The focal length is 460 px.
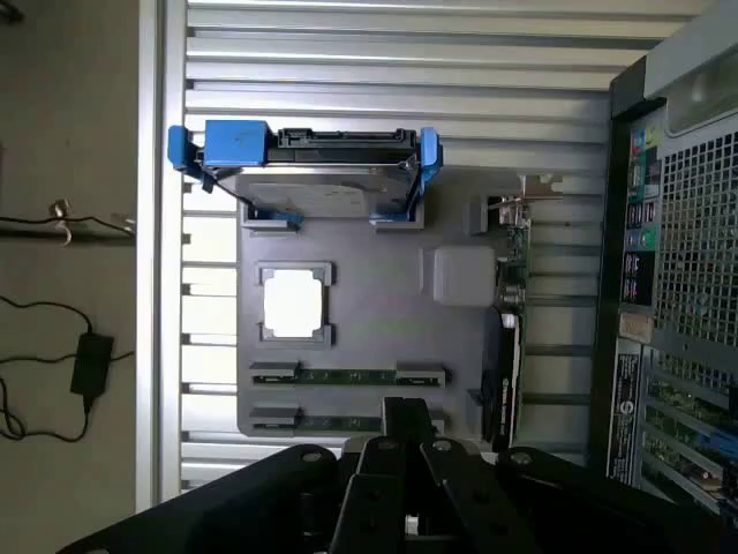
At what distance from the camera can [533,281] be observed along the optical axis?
35.4 cm

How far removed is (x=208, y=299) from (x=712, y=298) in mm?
335

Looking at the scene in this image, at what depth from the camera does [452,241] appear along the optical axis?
0.346 meters

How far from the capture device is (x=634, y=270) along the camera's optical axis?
31.7cm

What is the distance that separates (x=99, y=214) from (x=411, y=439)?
4.283ft

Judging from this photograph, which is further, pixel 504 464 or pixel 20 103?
pixel 20 103

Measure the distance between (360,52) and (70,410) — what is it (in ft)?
4.249

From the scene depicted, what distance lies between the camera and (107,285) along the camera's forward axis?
3.937 ft

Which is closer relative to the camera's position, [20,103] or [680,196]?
[680,196]

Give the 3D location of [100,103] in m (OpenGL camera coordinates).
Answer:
(-0.700, 0.469, -1.176)

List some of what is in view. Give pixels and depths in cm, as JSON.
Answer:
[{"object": "fixture", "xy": [369, 266], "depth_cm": 34.8}, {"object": "computer case", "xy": [679, 287], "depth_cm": 27.3}, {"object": "ram", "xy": [341, 424], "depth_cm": 35.0}]

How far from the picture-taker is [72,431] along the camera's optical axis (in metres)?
1.224

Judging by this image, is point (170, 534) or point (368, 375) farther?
point (368, 375)

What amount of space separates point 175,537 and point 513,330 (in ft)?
0.764

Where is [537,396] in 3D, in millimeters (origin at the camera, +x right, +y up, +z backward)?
(134, -90, -358)

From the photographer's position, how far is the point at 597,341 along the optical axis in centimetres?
33.7

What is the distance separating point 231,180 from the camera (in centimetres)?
21.8

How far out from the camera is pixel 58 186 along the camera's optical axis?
46.84 inches
